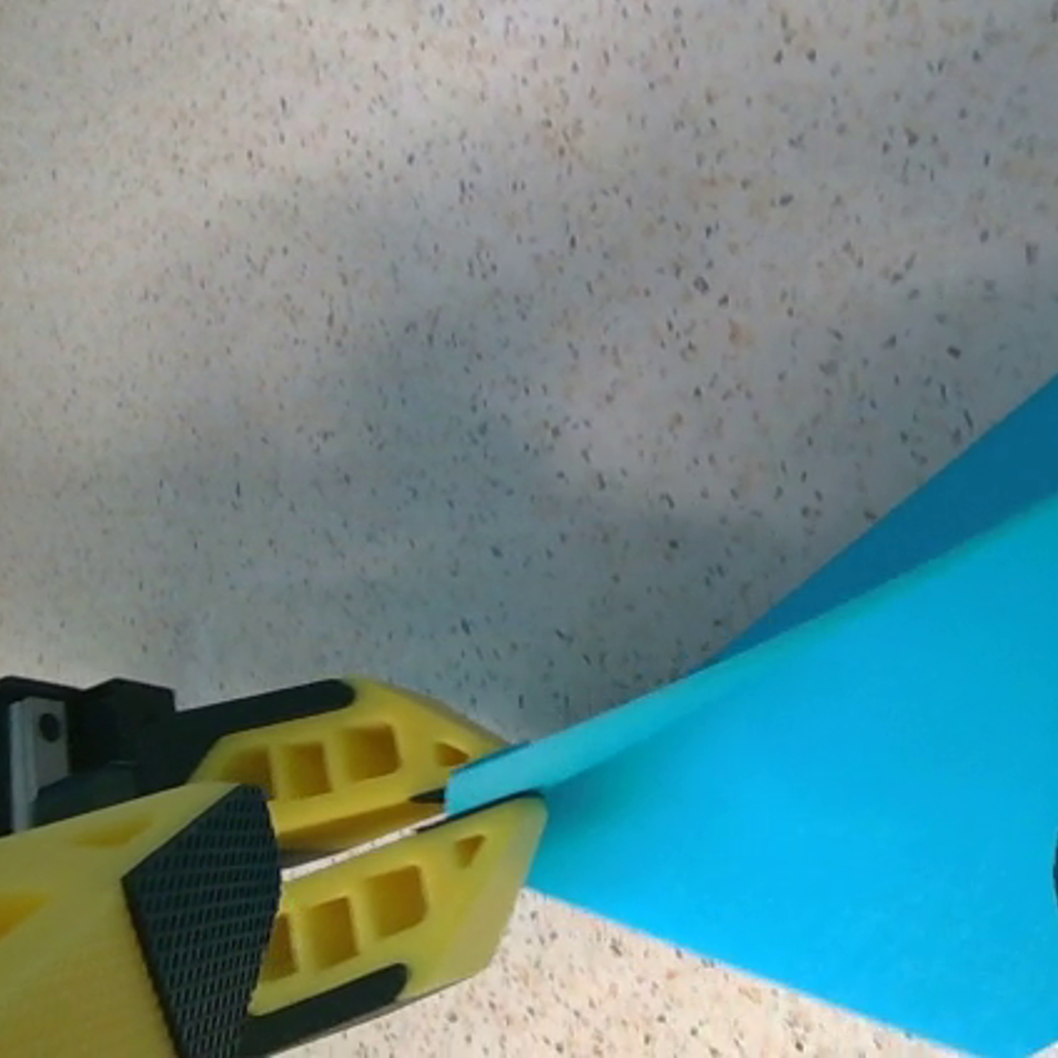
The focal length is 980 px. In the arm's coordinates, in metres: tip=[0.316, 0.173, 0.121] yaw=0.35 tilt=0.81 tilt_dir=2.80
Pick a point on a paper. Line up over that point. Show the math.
Paper: at (1024, 709)
Going straight down, the gripper lands at: (1023, 672)
Offset right in the image: about -0.001 m
Offset up in the image: about -0.007 m
Image right, in the arm's axes = (cos(yaw), sin(yaw)) = (cos(0.35), sin(0.35)) = (0.939, 0.343)
Image up, in the arm's axes = (-sin(yaw), cos(yaw)) = (-0.343, 0.939)
Move = offset right * image right + offset up * image up = -0.001 * (0.939, 0.343) + (-0.007) * (-0.343, 0.939) = (0.001, -0.007) m
New position = tip + move = (0.316, 0.173) + (0.001, -0.007) = (0.317, 0.166) m
Length of the move = sqrt(0.001^2 + (-0.007)^2) = 0.007 m
Lined up before the move (within 0.02 m)? 0.007 < 0.02, so yes
